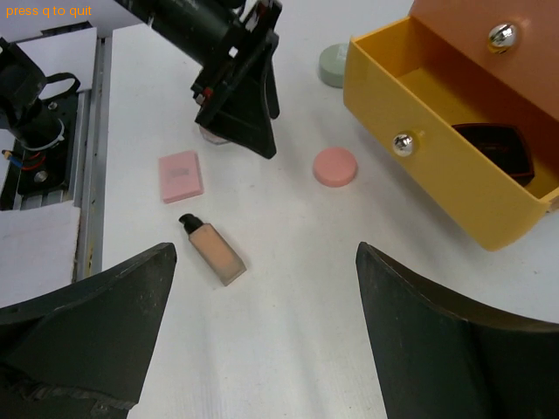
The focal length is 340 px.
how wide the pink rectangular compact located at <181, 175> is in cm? 5.5
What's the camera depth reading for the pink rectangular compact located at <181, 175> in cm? 46.7
